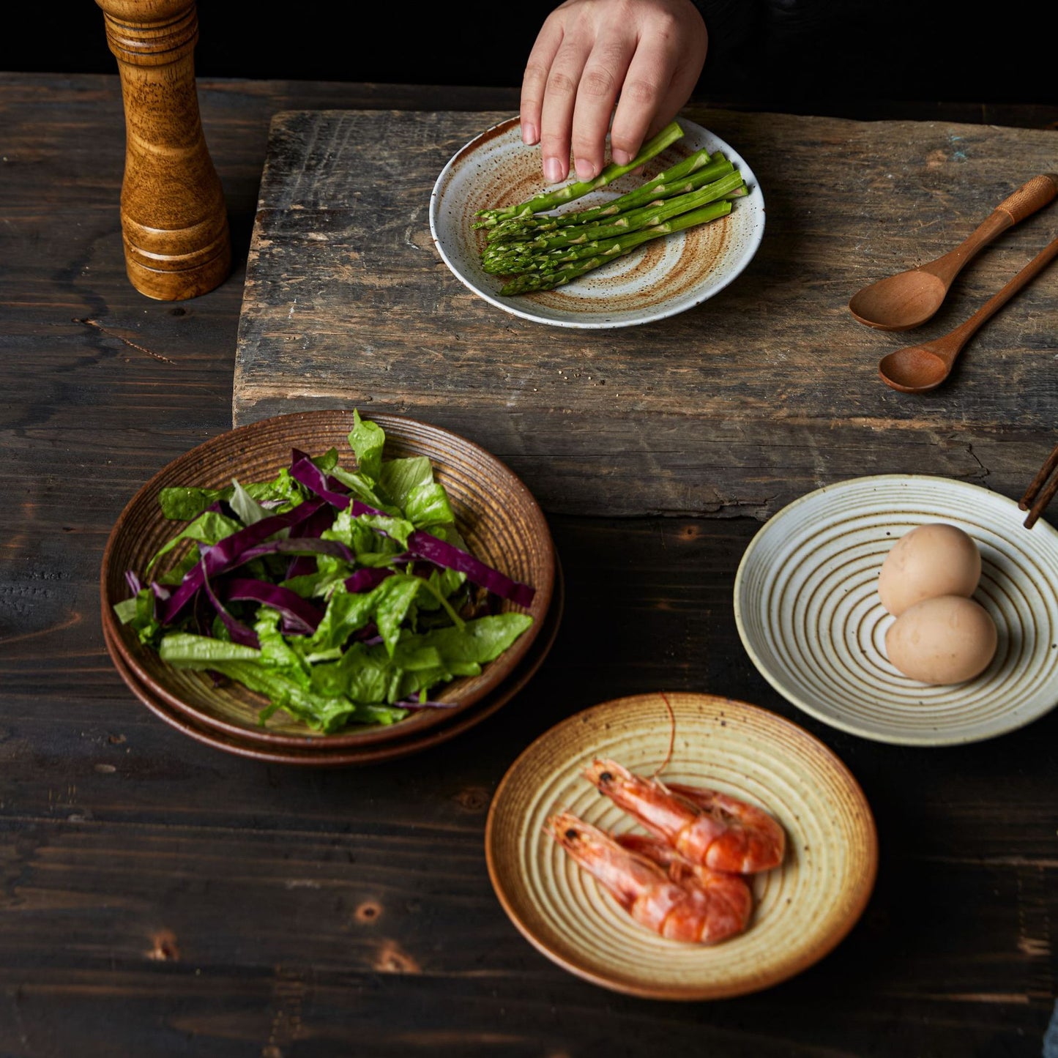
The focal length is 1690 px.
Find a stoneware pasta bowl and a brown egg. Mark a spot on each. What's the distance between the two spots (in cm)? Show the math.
Stoneware pasta bowl: at (258, 458), depth: about 92.8 cm
Brown egg: at (941, 640), depth: about 83.0 cm
Gap in the image plane: about 36.4 cm
Depth gap = 92.8 - 83.0 = 9.8 cm
Distance = sqrt(gap in the image plane^2 + depth gap^2) = sqrt(36.4^2 + 9.8^2) = 37.7 cm
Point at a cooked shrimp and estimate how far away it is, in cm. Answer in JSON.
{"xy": [696, 819], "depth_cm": 78.3}
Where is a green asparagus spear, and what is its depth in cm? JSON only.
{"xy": [573, 253], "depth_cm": 104.6}
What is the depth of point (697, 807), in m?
0.796
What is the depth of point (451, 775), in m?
0.853
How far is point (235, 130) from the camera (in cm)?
123.3
